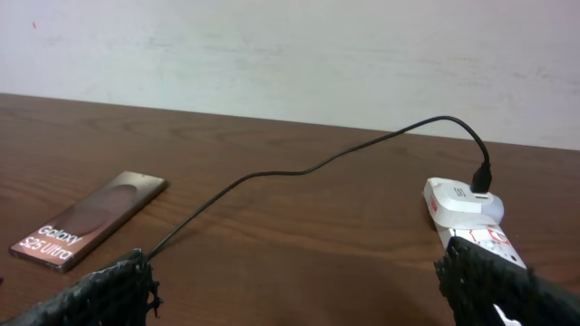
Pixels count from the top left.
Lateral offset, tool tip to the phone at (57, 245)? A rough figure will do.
24 centimetres left.
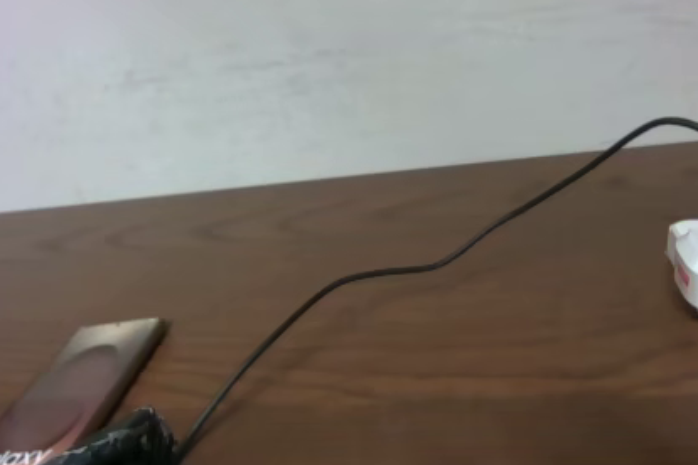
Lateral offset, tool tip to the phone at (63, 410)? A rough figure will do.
24 centimetres left.
